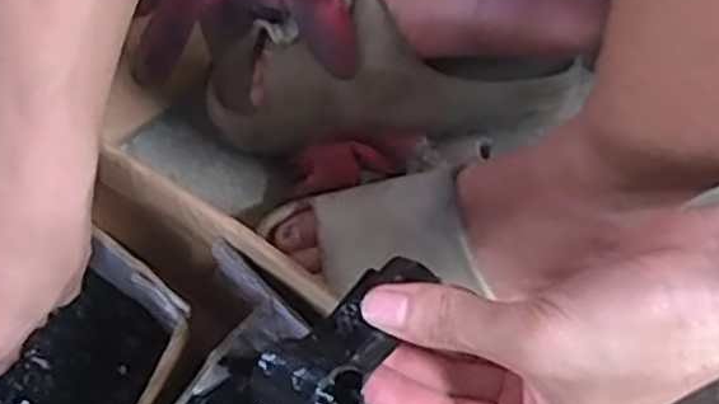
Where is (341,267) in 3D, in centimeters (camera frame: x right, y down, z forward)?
(-1.1, 3.8, 46.4)

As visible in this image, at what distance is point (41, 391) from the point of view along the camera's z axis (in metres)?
0.458

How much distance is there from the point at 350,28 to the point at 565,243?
18.6 cm

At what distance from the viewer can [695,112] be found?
295 millimetres

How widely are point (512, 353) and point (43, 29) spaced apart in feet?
0.750

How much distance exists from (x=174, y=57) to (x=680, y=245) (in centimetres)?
38.1

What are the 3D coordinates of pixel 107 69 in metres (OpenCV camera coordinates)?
(-0.114, -0.060, 0.368)

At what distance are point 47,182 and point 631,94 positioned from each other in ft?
0.800

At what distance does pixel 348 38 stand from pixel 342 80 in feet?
0.085

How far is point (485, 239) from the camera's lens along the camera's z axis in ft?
1.508

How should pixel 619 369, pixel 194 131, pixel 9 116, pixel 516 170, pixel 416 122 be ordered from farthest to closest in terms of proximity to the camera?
1. pixel 194 131
2. pixel 416 122
3. pixel 516 170
4. pixel 9 116
5. pixel 619 369

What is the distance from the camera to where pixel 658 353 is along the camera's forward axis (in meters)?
0.264

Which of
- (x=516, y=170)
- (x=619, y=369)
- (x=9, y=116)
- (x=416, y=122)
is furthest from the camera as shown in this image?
(x=416, y=122)

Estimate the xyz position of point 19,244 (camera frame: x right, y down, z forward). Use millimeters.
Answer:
(-159, 20, 368)

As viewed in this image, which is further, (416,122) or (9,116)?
(416,122)

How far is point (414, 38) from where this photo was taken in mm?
526

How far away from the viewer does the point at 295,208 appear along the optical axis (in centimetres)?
51.8

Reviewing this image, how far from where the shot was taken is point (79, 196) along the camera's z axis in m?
0.371

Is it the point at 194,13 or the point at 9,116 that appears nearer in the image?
the point at 9,116

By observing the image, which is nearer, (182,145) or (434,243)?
(434,243)

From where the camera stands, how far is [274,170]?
560 mm

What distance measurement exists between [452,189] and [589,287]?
19.1cm

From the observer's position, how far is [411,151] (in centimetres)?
54.2
